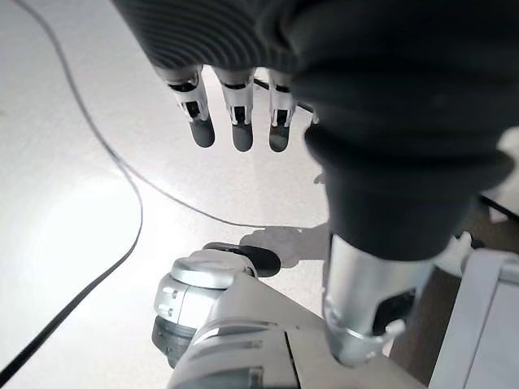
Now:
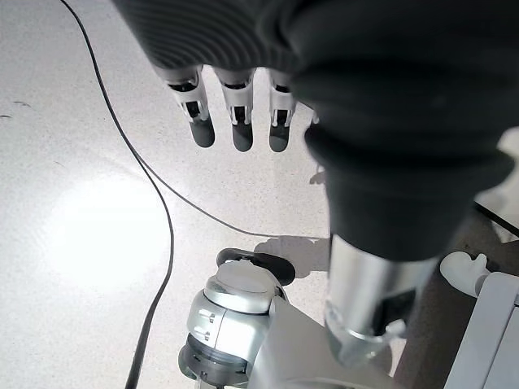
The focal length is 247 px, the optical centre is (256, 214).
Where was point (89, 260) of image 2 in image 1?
[72, 263]
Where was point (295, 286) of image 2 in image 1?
[281, 276]
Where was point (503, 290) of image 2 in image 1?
[486, 266]
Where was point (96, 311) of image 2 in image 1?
[82, 313]
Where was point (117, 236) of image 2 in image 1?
[99, 237]
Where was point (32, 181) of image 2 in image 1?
[12, 188]
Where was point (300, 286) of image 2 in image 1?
[287, 277]
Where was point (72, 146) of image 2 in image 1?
[50, 150]
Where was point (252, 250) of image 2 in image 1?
[237, 242]
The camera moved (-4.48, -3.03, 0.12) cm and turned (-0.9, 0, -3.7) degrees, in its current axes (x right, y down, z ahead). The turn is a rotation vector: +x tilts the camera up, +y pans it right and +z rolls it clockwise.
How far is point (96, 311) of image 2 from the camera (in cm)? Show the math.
Same point in image 1: (82, 313)
Lens distortion: small
Corrected for the turn = (82, 313) rotated by (0.9, 0, 3.7) degrees = (77, 297)
Parallax in x = 77 - 96 = -19 px
Pixels from centre = 77 - 256 = -179 px
Depth = (focal length * move right - pixels from centre * move ahead) / parallax = (247 * (-4.48) - (-179) * 0.12) / (-19) = (-1106.56 - (-21.48)) / (-19) = -1085.08 / (-19) = 57.1 cm
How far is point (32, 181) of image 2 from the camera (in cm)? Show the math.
Same point in image 1: (12, 188)
Lens distortion: too large to triangulate
Estimated depth: about 59.0 cm
